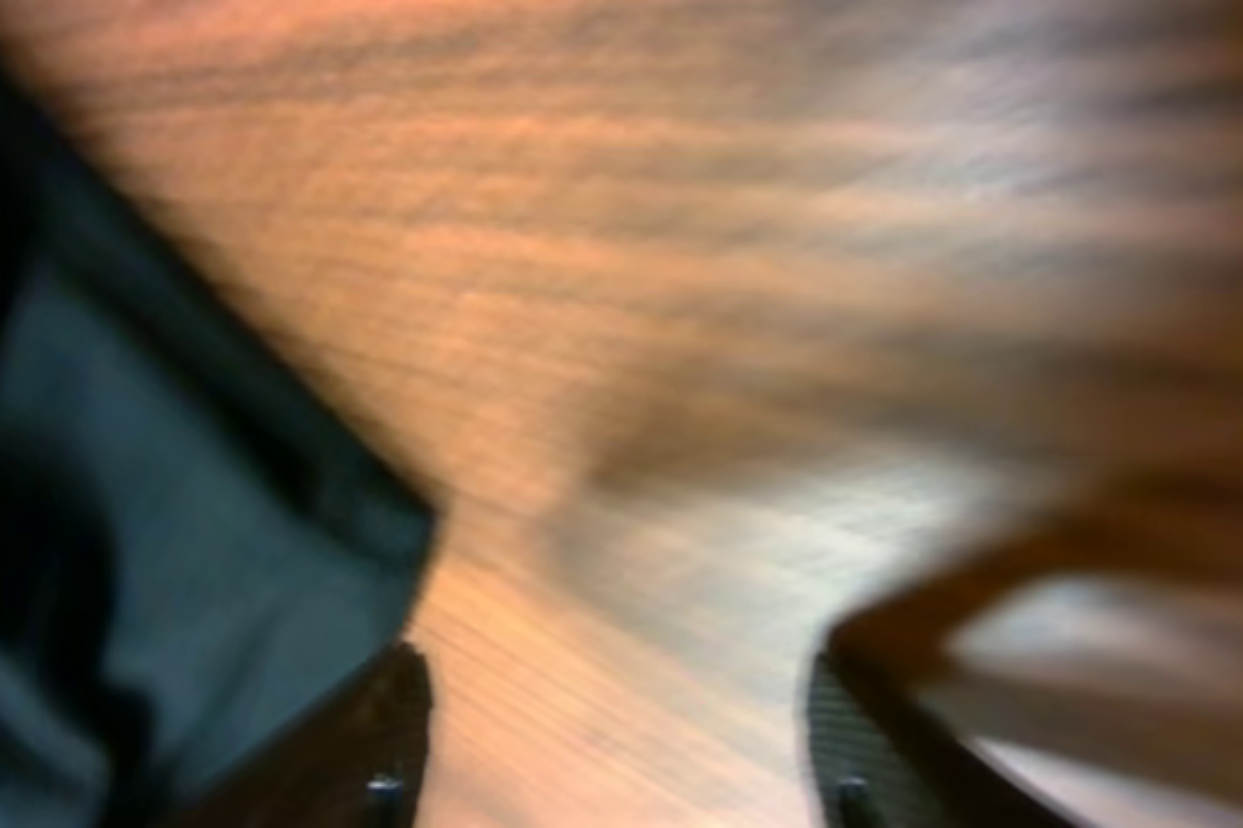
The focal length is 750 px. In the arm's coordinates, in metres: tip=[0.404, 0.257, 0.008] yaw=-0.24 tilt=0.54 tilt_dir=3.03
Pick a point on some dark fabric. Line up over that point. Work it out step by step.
Dark fabric: at (159, 539)
Spot straight below the gripper: (677, 605)
Offset right in the image ≈ -0.126 m
Offset up in the image ≈ -0.032 m, ignoring height (the point only appears above the landing spot because of the viewpoint)
Image right, in the arm's axes = (cos(yaw), sin(yaw)) = (cos(-0.24), sin(-0.24)) = (0.971, -0.238)
Image up, in the arm's axes = (-sin(yaw), cos(yaw)) = (0.238, 0.971)
Move = offset right × image right + offset up × image up = -0.126 × (0.971, -0.238) + (-0.032) × (0.238, 0.971) = (-0.130, -0.001) m
New position = tip + move = (0.404, 0.257) + (-0.130, -0.001) = (0.274, 0.256) m
Distance to move = √((-0.130)² + (-0.001)²) = 0.130 m
Lined up before the move (within 0.02 m)? 0.130 ≥ 0.02, so no
